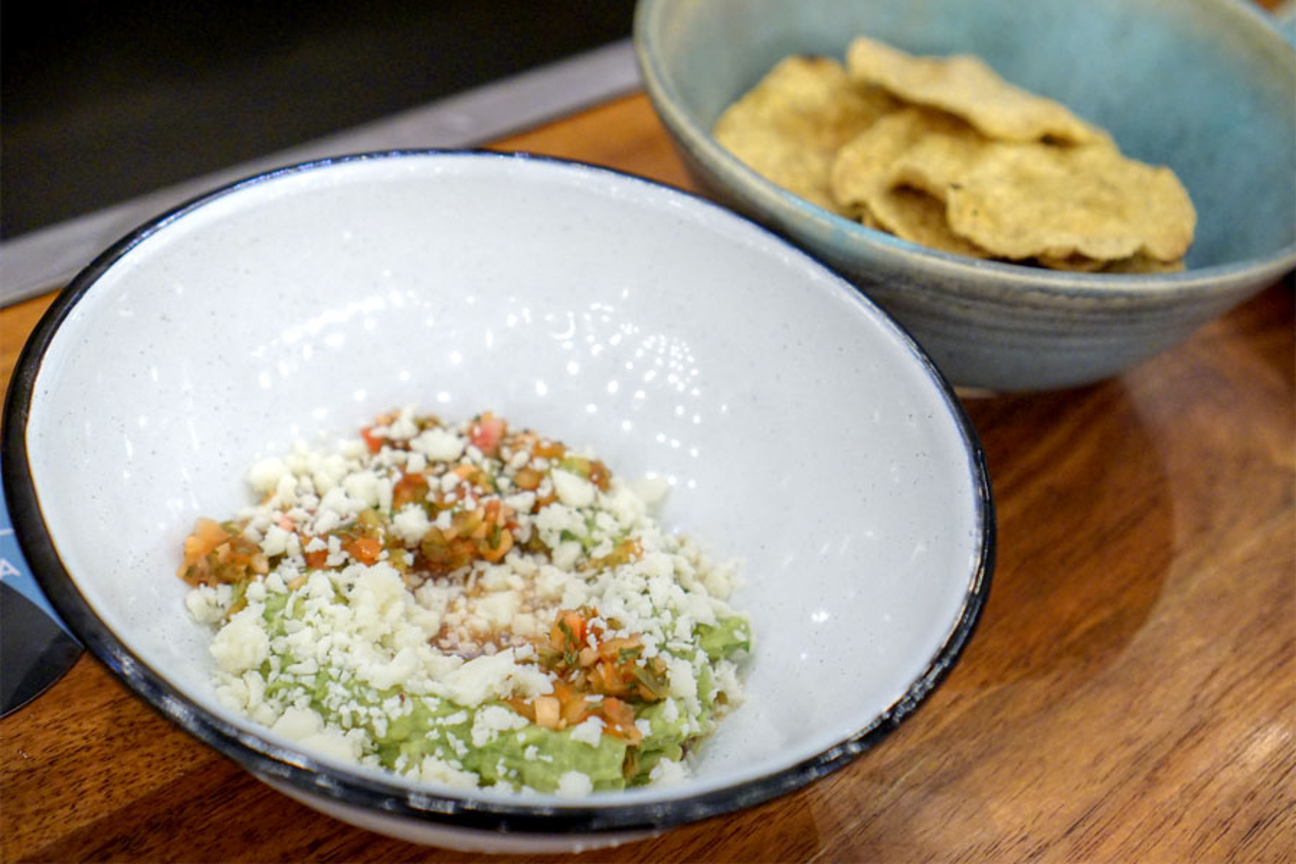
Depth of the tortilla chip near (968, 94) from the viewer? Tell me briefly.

The camera is separated from the tortilla chip near (968, 94) by 39.4cm.

